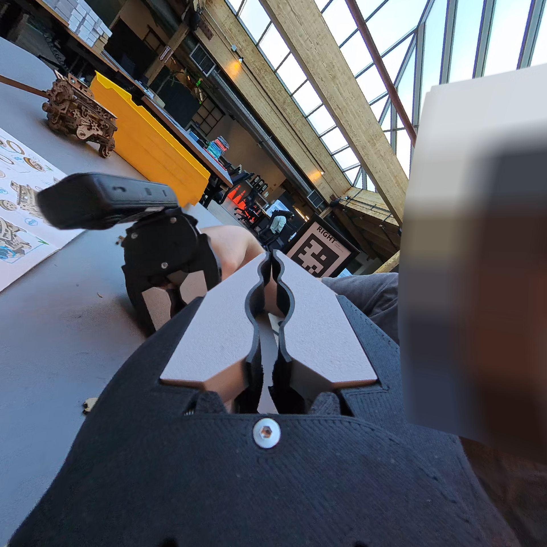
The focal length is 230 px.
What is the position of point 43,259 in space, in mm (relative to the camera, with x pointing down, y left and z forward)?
(-12, 187, 187)

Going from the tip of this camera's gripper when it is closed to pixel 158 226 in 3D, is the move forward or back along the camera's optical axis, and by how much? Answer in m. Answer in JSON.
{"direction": "forward", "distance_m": 0.060}

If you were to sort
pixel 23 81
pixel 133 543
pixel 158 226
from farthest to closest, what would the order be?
1. pixel 23 81
2. pixel 158 226
3. pixel 133 543

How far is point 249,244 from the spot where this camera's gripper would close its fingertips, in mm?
179

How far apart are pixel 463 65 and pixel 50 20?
6600 mm

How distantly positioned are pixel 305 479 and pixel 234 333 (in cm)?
4.5

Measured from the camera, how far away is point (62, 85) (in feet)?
1.168

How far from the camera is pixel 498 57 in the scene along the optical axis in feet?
13.371

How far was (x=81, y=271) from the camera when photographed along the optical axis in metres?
0.212

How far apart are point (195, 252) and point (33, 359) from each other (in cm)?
12.4

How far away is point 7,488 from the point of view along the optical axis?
10.0 centimetres

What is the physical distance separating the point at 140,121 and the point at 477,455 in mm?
786

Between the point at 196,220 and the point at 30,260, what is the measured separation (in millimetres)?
128

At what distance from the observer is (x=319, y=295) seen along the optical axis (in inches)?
3.78

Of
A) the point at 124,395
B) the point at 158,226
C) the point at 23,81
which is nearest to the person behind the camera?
the point at 124,395

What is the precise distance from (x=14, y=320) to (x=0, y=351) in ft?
0.079

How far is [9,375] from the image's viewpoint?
0.412 feet

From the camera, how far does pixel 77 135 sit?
37.7 cm

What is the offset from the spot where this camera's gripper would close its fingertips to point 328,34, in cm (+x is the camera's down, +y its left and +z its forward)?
(-371.1, -85.8, 341.8)

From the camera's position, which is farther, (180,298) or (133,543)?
(180,298)

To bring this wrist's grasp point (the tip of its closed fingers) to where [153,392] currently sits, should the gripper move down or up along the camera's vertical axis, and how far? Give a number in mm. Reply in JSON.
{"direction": "down", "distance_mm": 46}

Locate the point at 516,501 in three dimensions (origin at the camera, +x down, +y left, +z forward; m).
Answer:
(0.229, -0.244, 0.231)

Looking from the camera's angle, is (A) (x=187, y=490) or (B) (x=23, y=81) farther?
(B) (x=23, y=81)

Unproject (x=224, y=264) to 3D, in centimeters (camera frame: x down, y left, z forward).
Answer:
(-1.0, 5.5, 25.6)

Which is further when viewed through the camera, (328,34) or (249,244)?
(328,34)

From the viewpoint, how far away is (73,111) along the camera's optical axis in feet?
1.188

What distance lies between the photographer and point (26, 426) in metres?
0.117
